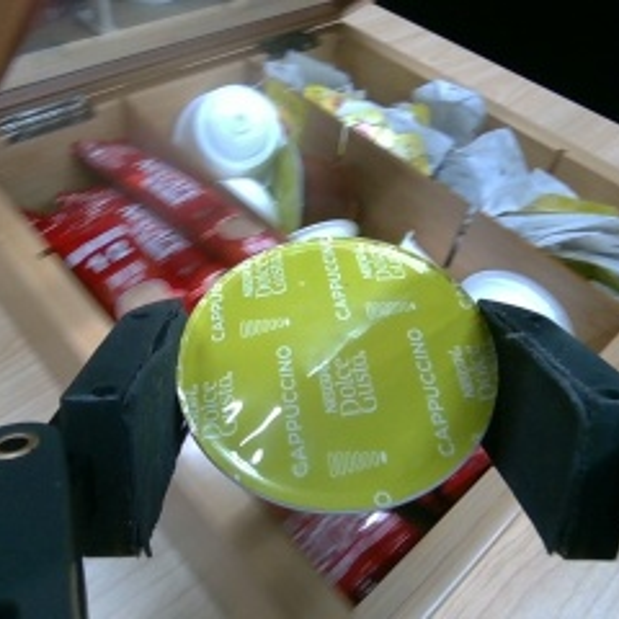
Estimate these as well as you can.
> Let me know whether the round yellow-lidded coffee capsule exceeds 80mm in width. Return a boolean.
false
